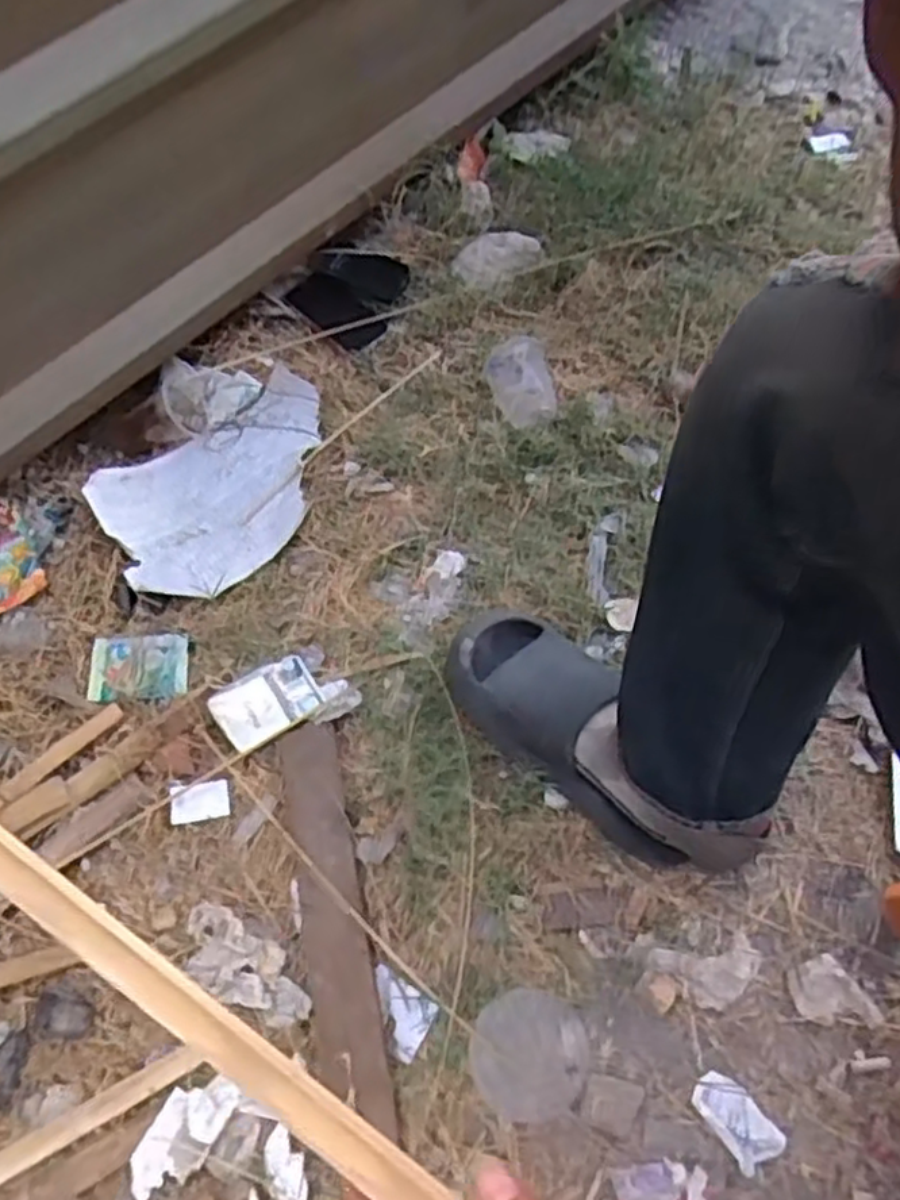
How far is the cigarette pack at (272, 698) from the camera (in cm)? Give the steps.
Endpoints: (219, 729), (312, 674)
Physical size ≈ 10.3 cm
Apparent size = √((312 - 219)² + (729 - 674)²) = 108 px
Focal length ≈ 900 px
Distance from the camera = focal length × physical size / apparent size = 900 × 10.3 / 108 = 85.8 cm
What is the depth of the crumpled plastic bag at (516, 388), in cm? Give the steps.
Endpoints: (506, 339), (534, 427)
Physical size ≈ 10.3 cm
Apparent size = √((534 - 506)² + (427 - 339)²) = 92 px
Distance from the camera = focal length × physical size / apparent size = 900 × 10.3 / 92 = 100.8 cm
